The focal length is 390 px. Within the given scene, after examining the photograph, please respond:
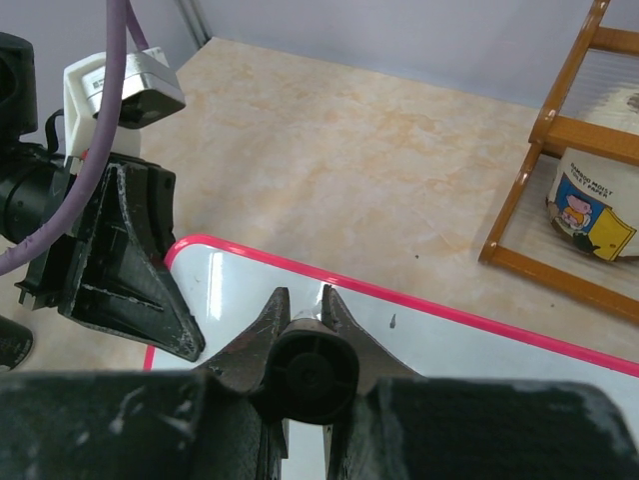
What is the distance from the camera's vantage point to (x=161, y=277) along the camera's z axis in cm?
23.4

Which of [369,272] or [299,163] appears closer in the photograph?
[369,272]

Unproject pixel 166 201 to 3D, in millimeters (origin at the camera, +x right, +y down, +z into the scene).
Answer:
(-101, -28, 258)

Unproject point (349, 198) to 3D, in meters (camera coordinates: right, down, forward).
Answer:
(0.039, -0.056, 0.495)

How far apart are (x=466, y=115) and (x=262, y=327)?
52.5cm

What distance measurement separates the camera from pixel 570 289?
1.215 feet

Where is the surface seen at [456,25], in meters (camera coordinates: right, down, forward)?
(0.182, -0.288, 0.512)

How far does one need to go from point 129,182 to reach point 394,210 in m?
0.323

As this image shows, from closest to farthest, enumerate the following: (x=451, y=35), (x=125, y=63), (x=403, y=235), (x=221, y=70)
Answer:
(x=125, y=63)
(x=403, y=235)
(x=451, y=35)
(x=221, y=70)

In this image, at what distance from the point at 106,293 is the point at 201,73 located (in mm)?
572

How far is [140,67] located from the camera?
21.2cm

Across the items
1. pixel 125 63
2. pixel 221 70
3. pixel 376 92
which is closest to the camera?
pixel 125 63

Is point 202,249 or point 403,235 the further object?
point 403,235

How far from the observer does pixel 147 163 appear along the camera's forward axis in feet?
0.827

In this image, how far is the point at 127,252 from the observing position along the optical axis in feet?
0.770

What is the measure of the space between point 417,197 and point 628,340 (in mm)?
252

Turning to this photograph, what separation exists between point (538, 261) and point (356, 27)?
431 millimetres

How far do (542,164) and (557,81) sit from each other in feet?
0.614

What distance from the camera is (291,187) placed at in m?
0.520

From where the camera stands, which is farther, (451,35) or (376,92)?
(376,92)

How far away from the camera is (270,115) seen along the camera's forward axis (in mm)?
604

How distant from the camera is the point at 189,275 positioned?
242mm

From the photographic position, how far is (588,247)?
1.241 feet
